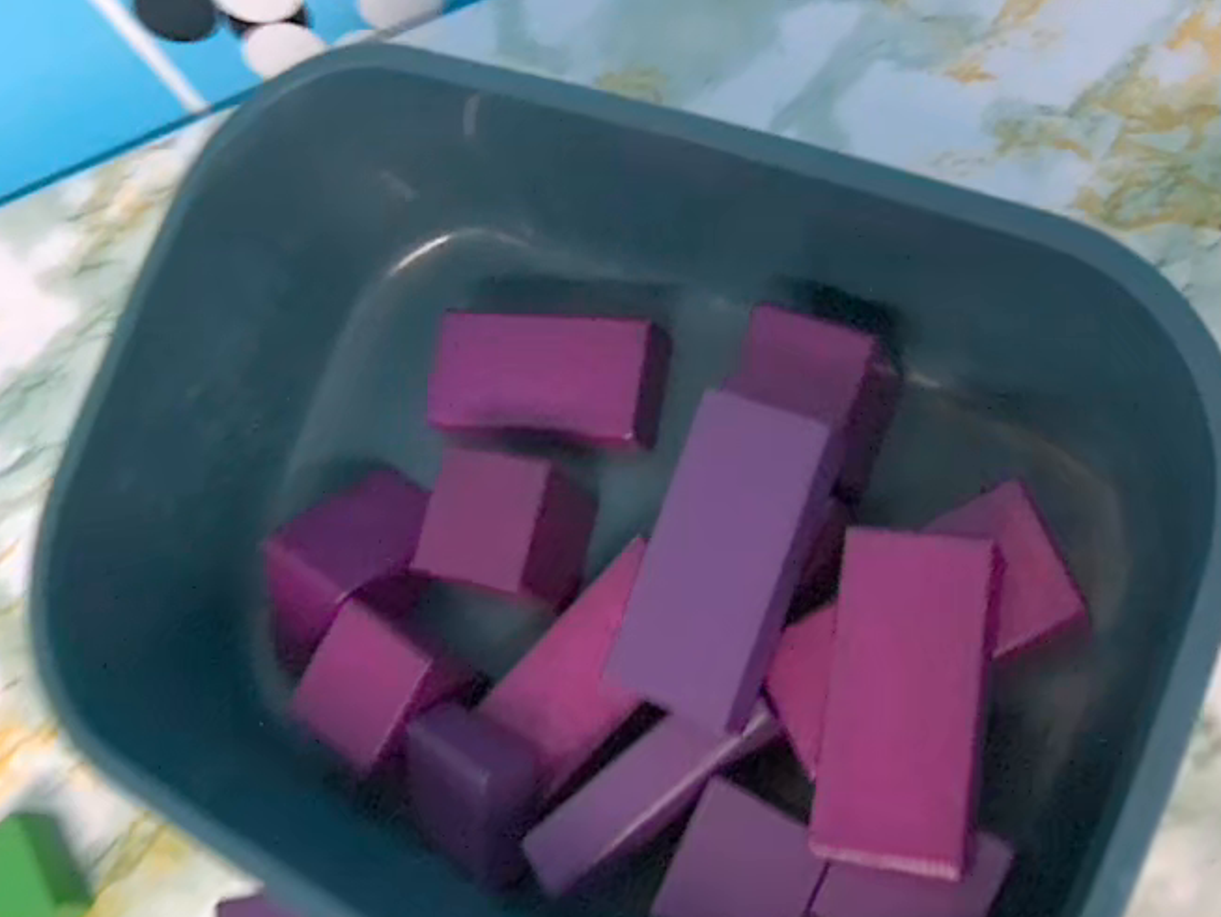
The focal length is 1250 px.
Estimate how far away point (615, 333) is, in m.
0.30
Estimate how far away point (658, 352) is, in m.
0.30
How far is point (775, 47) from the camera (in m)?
0.32
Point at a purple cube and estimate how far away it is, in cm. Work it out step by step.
Pixel: (742, 873)
Edges: (676, 851), (807, 916)
Size in the image = sqrt((807 - 676)^2 + (916 - 851)^2) = 146 px
Physical size: about 2.8 cm
Depth = focal length * physical size / size in the image = 1250 * 2.8 / 146 = 24.0 cm
